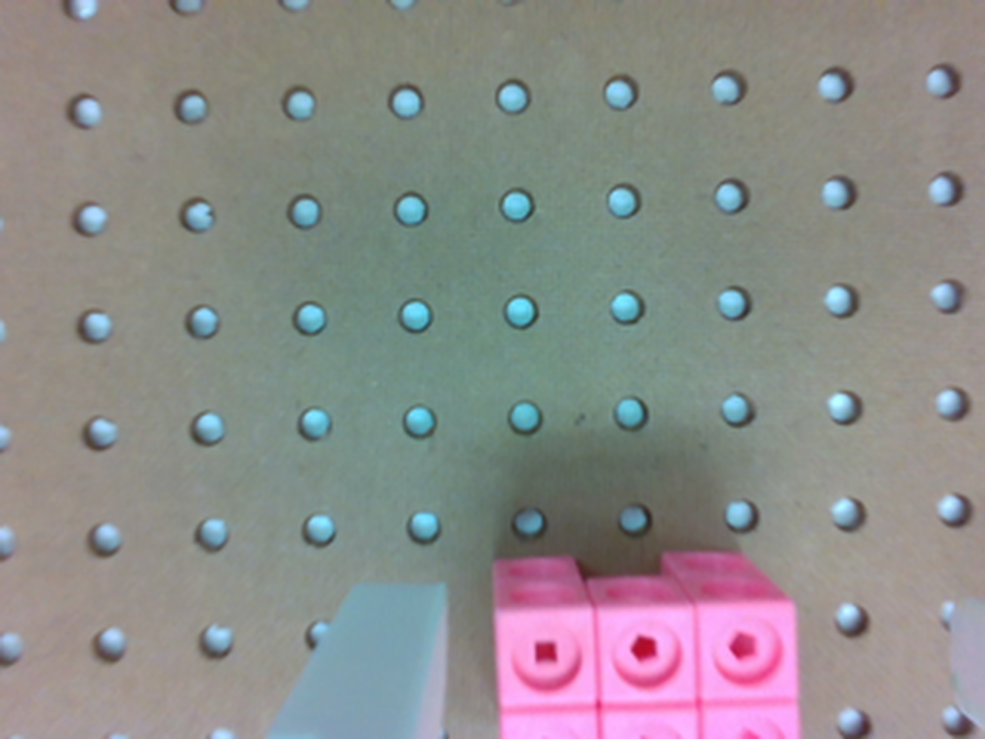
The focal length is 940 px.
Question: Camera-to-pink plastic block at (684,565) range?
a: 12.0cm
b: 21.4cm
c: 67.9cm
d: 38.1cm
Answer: b

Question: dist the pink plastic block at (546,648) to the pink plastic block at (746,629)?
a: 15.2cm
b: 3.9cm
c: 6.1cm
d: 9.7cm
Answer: b

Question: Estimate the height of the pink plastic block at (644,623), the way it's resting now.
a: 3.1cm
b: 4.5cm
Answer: b

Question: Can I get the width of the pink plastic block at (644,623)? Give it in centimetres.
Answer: 1.8cm.

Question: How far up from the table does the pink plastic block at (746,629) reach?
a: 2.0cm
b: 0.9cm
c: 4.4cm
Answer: c

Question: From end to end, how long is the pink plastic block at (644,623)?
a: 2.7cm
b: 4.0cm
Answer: a

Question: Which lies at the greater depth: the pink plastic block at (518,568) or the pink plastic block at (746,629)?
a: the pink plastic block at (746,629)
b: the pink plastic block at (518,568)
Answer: b

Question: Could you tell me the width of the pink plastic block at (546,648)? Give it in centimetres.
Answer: 1.8cm.

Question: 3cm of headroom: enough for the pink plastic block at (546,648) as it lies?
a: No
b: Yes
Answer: a

